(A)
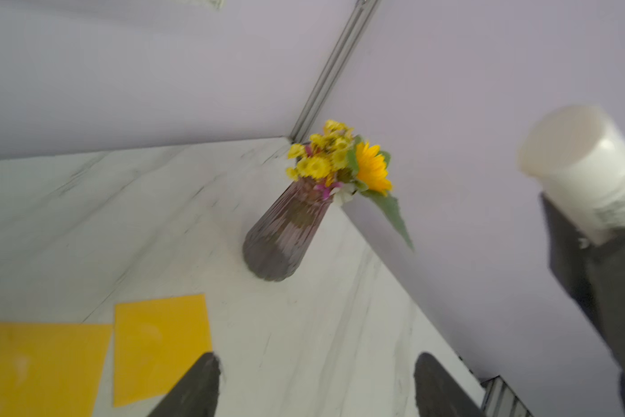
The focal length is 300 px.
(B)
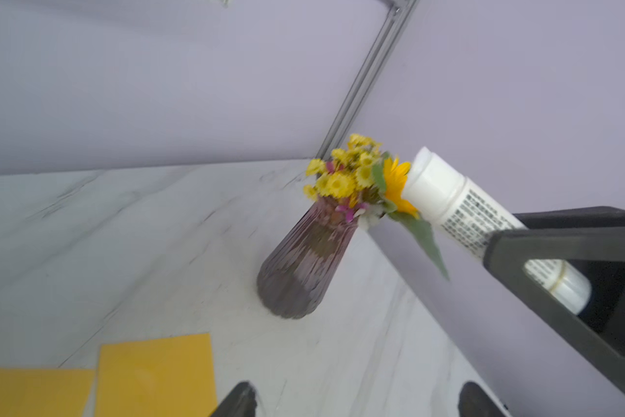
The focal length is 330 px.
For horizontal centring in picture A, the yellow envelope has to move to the right.
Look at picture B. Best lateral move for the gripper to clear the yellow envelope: right.
